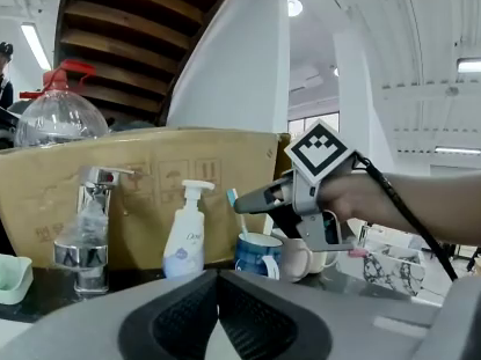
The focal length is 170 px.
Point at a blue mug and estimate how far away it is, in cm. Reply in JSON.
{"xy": [259, 251], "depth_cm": 24.2}
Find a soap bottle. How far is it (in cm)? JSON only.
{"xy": [184, 249], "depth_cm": 24.6}
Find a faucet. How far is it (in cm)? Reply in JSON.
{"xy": [81, 244], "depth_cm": 10.7}
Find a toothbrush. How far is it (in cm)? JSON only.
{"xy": [231, 191], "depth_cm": 32.9}
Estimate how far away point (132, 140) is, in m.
0.24
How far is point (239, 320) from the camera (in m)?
0.08
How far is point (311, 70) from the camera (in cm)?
270.8
